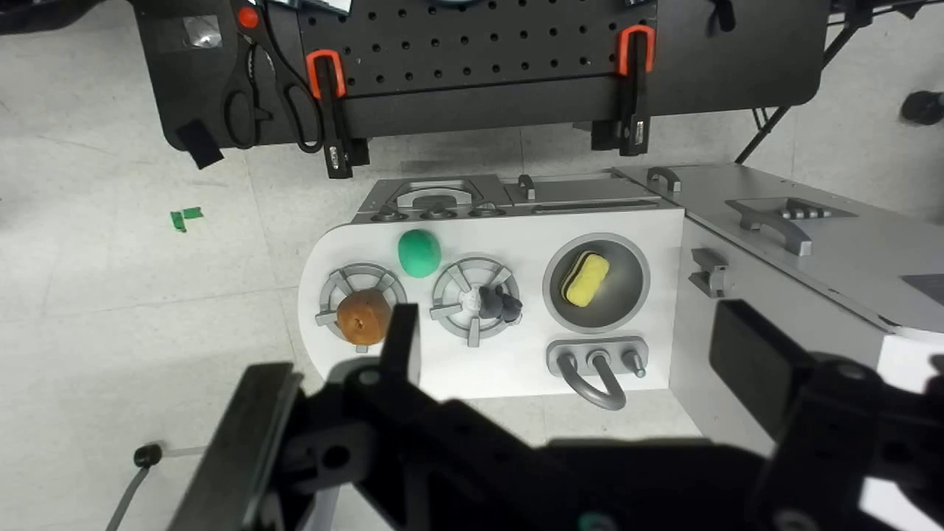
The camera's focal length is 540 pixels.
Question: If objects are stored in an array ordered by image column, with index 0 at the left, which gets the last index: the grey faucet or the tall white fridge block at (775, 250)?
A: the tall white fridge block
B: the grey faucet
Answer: A

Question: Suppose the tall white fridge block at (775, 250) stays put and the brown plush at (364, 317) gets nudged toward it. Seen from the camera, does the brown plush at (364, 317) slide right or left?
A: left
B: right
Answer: B

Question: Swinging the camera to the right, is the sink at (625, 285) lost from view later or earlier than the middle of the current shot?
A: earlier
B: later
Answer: B

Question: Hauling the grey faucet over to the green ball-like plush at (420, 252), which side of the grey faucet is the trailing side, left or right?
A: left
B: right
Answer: B

